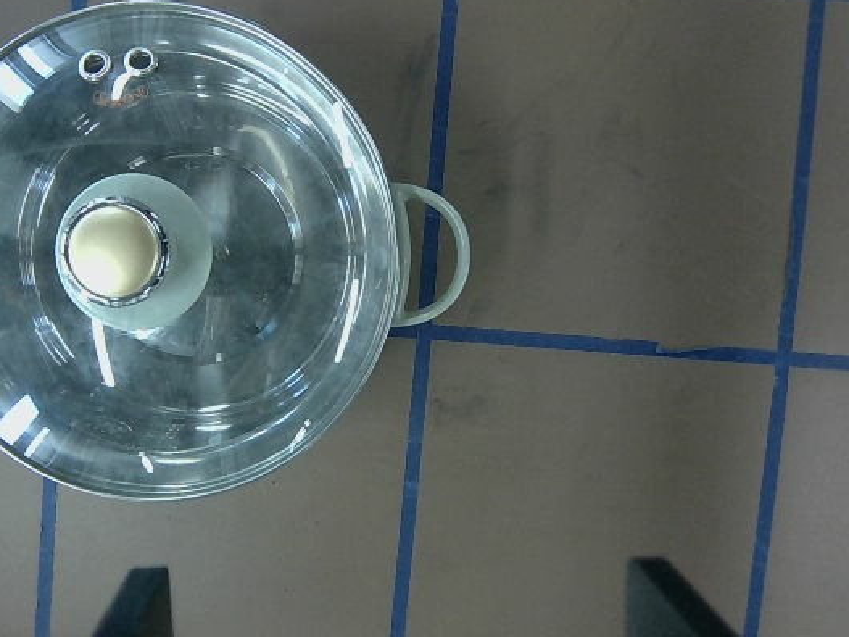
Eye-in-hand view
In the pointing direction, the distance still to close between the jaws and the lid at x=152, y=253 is 0.149m.
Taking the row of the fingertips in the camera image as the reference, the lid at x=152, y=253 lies above it.
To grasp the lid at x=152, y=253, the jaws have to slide left.
